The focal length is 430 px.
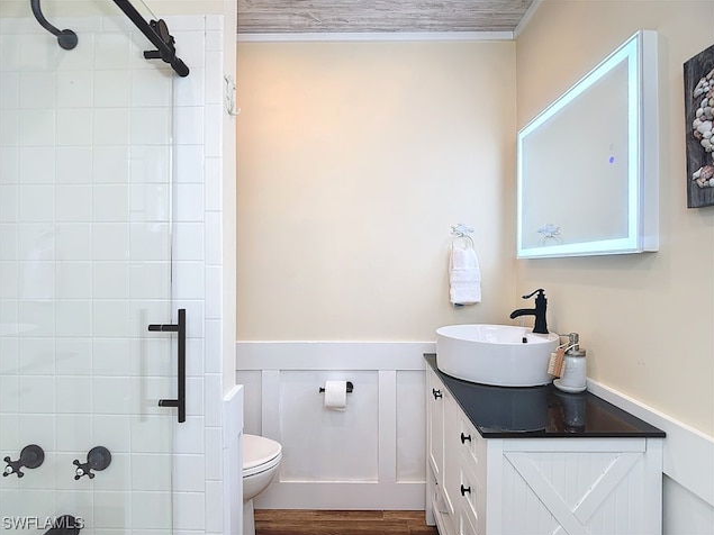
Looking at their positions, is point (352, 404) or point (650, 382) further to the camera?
point (352, 404)

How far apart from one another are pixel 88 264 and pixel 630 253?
159 centimetres

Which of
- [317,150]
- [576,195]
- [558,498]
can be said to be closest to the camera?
[558,498]

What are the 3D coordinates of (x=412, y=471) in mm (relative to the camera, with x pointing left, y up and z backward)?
(-294, -1091, -2280)

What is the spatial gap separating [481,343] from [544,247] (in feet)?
1.83

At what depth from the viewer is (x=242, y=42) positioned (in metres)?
2.29

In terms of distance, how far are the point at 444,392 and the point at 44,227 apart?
1.47 meters

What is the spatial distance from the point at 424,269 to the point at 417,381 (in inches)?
23.6

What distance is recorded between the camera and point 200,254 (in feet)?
4.48

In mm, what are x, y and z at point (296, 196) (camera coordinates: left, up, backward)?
(324, 381, -2283)

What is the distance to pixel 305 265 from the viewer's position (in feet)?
7.49

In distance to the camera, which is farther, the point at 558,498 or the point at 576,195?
the point at 576,195

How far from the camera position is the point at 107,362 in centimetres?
126

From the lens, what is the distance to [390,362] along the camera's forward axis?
89.1 inches

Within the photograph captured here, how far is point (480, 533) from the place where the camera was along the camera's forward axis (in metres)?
1.19

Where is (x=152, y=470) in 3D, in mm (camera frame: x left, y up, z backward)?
(639, -634, -1333)

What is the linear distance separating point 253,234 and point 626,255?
1697mm

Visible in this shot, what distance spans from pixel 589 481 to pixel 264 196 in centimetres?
186

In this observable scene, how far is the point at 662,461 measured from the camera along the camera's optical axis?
3.75 ft

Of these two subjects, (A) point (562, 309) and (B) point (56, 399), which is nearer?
(B) point (56, 399)

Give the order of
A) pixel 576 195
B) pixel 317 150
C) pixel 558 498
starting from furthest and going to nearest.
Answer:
pixel 317 150
pixel 576 195
pixel 558 498

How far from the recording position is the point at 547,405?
4.55ft

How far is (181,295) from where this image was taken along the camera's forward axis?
1.37 m
